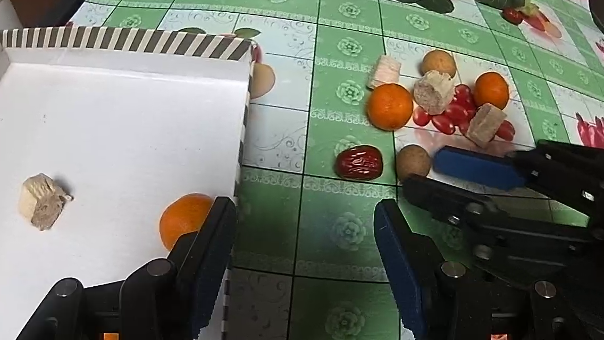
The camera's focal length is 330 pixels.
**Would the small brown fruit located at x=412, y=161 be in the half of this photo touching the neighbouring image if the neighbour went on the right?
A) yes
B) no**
A

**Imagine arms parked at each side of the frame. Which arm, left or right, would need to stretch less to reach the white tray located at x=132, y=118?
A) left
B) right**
A

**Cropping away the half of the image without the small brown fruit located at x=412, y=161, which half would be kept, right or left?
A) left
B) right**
B

